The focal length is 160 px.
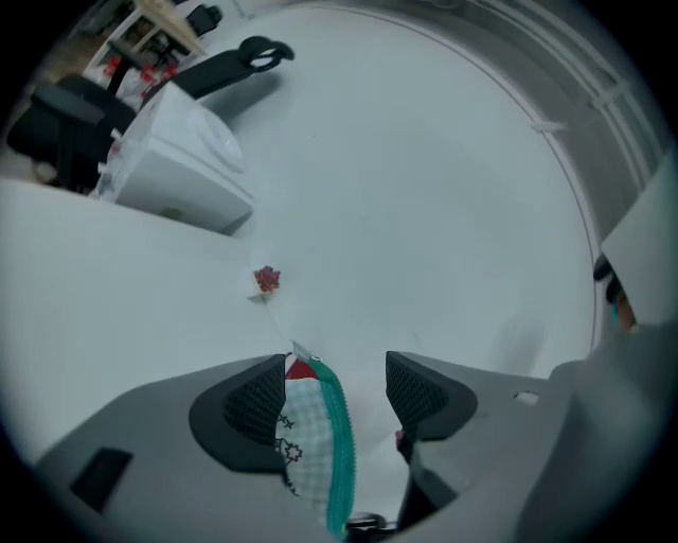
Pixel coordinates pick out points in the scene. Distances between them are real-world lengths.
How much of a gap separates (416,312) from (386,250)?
0.161 metres

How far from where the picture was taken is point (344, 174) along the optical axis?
14.59 inches

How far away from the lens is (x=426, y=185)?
13.53 inches

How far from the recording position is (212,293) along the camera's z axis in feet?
0.801

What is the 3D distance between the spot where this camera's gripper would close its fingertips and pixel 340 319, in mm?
267

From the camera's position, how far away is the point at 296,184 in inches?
15.23

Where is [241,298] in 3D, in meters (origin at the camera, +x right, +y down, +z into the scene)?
(-0.206, 0.054, 0.311)

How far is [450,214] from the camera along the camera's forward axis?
335 mm

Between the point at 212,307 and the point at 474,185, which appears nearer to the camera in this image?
the point at 212,307

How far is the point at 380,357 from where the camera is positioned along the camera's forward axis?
0.358 metres

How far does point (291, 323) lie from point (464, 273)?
44.5cm

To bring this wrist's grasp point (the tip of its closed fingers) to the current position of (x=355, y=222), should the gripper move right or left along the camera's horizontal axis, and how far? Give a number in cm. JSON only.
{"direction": "right", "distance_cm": 3.4}

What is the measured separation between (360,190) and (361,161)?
86mm

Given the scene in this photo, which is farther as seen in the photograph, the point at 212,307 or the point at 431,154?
the point at 431,154

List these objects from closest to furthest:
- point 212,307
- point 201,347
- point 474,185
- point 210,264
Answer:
point 201,347 → point 212,307 → point 210,264 → point 474,185

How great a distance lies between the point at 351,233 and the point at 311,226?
0.097 meters

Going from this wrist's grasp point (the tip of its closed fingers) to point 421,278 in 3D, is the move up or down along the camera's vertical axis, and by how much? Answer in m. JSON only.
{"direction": "up", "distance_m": 0.041}

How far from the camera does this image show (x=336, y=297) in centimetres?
37.2

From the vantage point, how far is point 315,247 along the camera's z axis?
1.243 feet

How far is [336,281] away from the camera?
37.2 centimetres

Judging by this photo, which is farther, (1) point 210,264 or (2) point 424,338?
(2) point 424,338

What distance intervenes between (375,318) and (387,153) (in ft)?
1.391

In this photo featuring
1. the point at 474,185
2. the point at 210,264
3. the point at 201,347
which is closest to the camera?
the point at 201,347

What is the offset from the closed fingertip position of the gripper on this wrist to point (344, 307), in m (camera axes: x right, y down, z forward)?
(0.009, 0.026, 0.259)

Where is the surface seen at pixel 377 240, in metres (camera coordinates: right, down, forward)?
(0.092, -0.076, 0.360)

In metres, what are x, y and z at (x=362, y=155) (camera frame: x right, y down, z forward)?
(0.066, -0.309, 0.365)

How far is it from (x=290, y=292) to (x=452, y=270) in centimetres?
39.7
